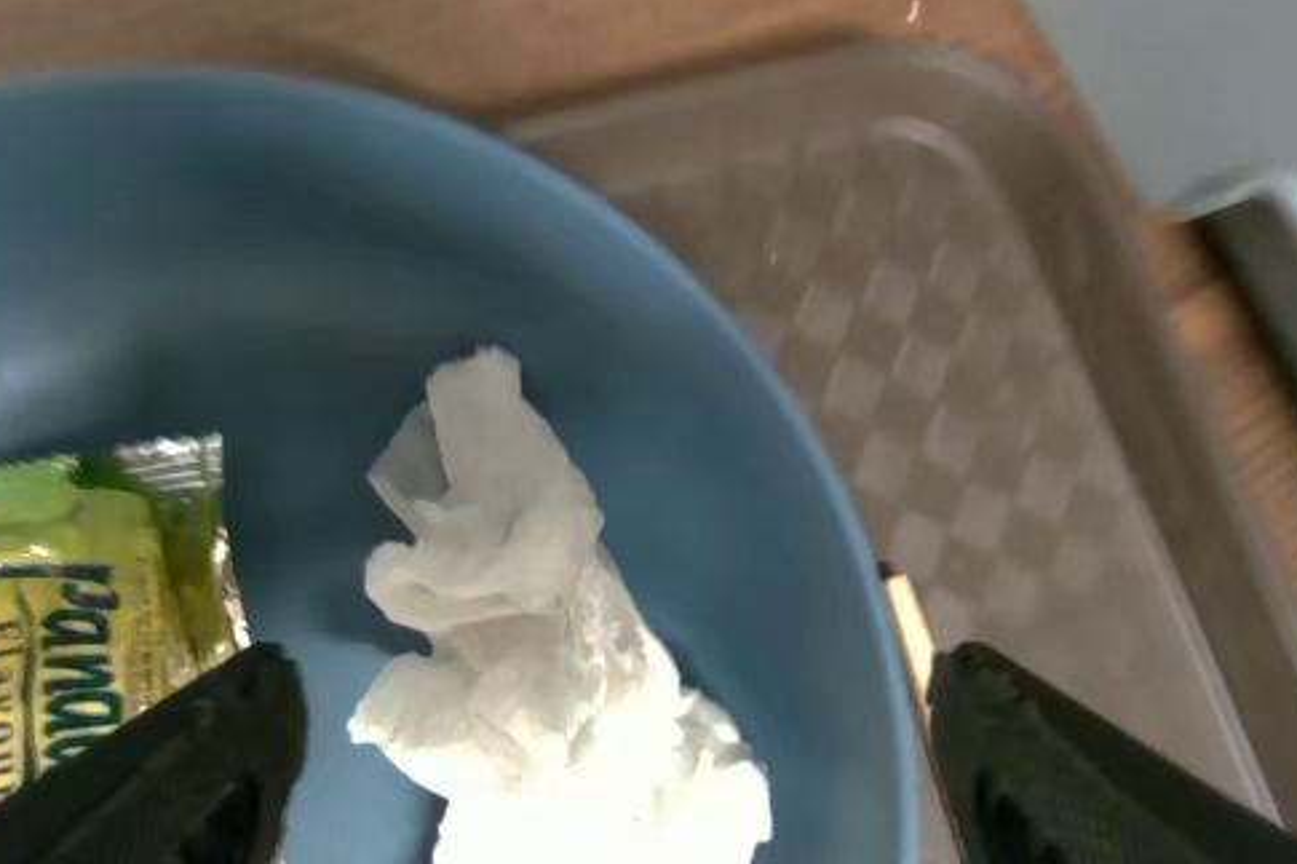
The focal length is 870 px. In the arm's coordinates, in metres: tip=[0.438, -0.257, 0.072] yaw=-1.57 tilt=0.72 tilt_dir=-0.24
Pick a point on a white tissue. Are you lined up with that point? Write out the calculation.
White tissue: at (586, 766)
Going straight down, the gripper lands at: (550, 664)
Gap right in the image ≈ 0.007 m
Gap up in the image ≈ -0.016 m
Image right, in the arm's axes = (cos(yaw), sin(yaw)) = (cos(-1.57), sin(-1.57)) = (0.001, -1.000)
Image up, in the arm's axes = (-sin(yaw), cos(yaw)) = (1.000, 0.001)
Move = gap right × image right + gap up × image up = 0.007 × (0.001, -1.000) + (-0.016) × (1.000, 0.001) = (-0.016, -0.007) m
New position = tip + move = (0.438, -0.257) + (-0.016, -0.007) = (0.422, -0.264) m
Distance to move = √((-0.016)² + (-0.007)²) = 0.017 m
Lined up (within 0.02 m)? 0.017 < 0.02, so yes
